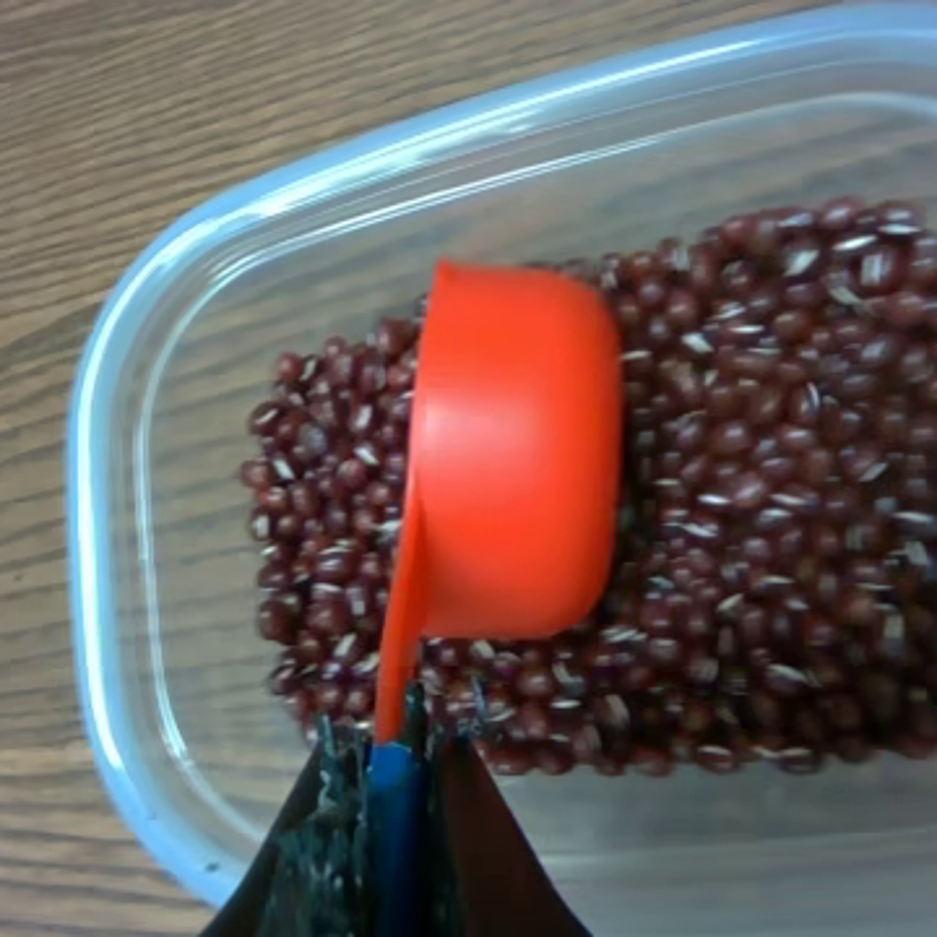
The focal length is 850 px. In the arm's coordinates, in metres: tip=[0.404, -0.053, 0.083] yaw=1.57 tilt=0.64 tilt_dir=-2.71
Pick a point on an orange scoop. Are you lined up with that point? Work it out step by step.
Orange scoop: pixel (511, 490)
Spot straight below the gripper: (523, 703)
Error right in the picture ≈ 0.007 m
Error up in the picture ≈ 0.034 m
Picture right, in the arm's axes = (cos(yaw), sin(yaw)) = (cos(1.57), sin(1.57)) = (0.001, 1.000)
Picture up, in the arm's axes = (-sin(yaw), cos(yaw)) = (-1.000, 0.001)
Move = error right × picture right + error up × picture up = 0.007 × (0.001, 1.000) + 0.034 × (-1.000, 0.001) = (-0.034, 0.007) m
Target = tip + move = (0.404, -0.053) + (-0.034, 0.007) = (0.370, -0.046) m
Distance to move = √((-0.034)² + 0.007²) = 0.035 m
Lined up (within 0.02 m)? 0.035 ≥ 0.02, so no
